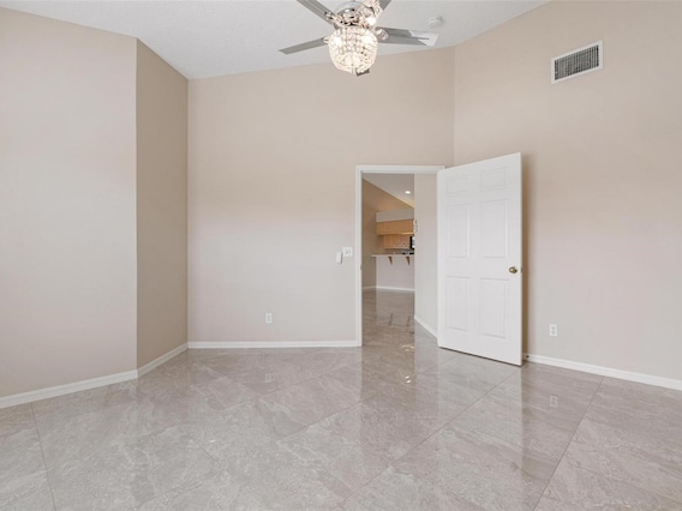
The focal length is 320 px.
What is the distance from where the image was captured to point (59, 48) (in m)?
2.71

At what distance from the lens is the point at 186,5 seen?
8.90ft

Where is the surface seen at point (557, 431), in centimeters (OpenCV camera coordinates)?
(137, 111, 196)

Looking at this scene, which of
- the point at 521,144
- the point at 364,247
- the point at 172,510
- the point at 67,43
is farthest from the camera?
the point at 364,247

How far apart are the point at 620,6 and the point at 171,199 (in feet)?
15.3

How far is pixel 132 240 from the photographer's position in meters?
2.97

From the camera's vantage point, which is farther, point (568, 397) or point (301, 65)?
point (301, 65)

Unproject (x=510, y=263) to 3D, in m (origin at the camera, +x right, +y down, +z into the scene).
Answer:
(1.72, 0.08, 3.14)

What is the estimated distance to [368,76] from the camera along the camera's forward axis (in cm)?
378

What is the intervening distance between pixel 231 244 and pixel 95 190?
137cm

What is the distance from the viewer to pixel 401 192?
32.0ft

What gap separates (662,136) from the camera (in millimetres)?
2554

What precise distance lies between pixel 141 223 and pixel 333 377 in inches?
91.0

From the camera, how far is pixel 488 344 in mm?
3328

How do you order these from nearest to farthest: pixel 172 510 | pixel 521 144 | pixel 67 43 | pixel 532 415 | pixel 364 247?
1. pixel 172 510
2. pixel 532 415
3. pixel 67 43
4. pixel 521 144
5. pixel 364 247

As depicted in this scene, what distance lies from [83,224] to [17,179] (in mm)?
516

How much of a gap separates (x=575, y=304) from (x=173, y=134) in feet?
14.9

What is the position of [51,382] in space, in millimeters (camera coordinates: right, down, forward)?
(-2382, 1043, 2677)

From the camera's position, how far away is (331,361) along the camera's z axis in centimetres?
332

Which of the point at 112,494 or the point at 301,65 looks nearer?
the point at 112,494

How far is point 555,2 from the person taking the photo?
120 inches

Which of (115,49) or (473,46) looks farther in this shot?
(473,46)

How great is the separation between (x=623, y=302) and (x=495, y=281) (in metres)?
1.06
